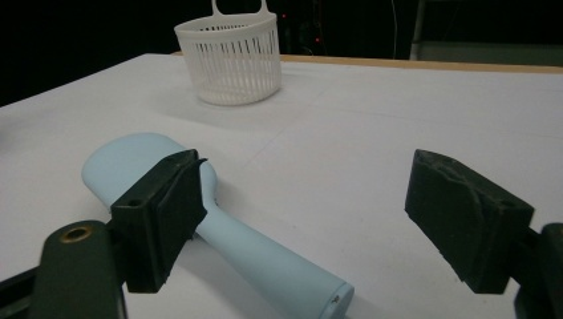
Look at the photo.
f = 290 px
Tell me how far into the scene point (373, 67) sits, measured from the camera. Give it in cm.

43.0

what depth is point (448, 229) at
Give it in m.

0.081

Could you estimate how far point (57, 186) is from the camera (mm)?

269

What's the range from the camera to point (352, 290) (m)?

0.131

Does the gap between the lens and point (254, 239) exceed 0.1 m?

yes

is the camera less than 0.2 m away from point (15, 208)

no

